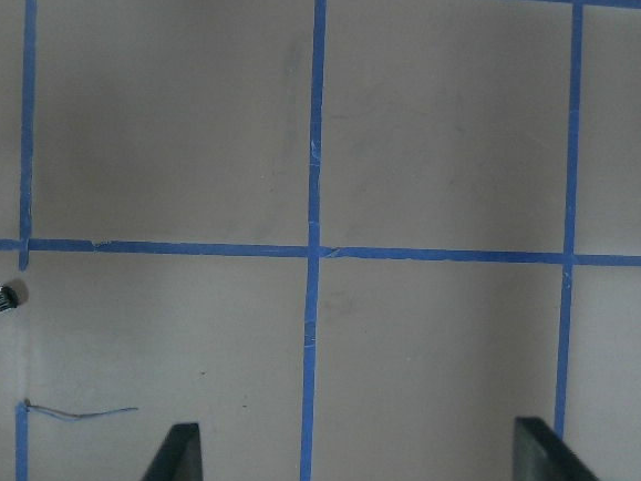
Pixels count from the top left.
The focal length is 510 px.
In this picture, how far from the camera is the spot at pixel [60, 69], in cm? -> 43.2 cm
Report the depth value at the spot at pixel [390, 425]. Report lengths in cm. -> 46.9 cm
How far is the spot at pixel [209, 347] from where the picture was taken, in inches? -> 17.8 in
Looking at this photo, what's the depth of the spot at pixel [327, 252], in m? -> 0.458 m
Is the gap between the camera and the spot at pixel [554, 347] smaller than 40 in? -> yes
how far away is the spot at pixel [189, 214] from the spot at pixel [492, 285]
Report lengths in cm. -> 28.1 cm
